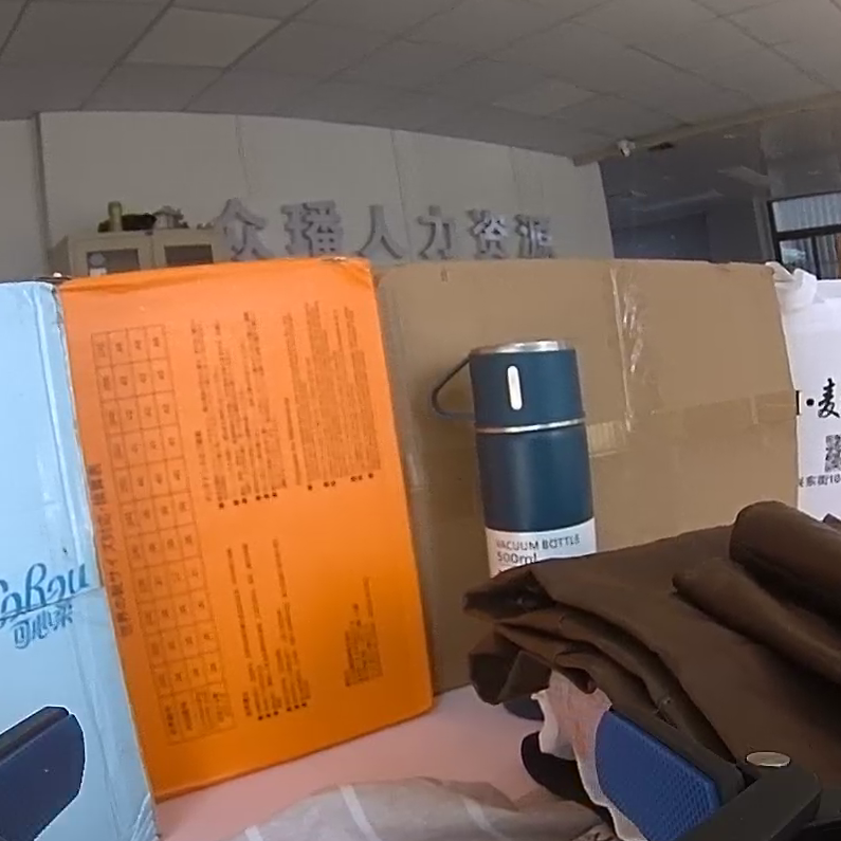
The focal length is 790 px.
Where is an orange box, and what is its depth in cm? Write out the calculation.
Location: (244, 524)
Edge pixels: (212, 264), (287, 761)
Span in pixels = √((287 - 212)² + (761 - 264)²) = 503 px
Physical span ≈ 27.7 cm
Distance = focal length × physical span / span in pixels = 790 × 27.7 / 503 = 43.5 cm
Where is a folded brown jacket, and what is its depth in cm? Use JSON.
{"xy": [794, 640], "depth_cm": 23.2}
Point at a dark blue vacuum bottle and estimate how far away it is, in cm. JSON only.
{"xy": [530, 455], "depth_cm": 41.9}
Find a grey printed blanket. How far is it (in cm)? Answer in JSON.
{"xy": [403, 836], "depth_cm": 31.9}
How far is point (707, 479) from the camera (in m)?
0.575
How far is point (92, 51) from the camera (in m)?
2.883
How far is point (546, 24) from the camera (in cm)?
313.9
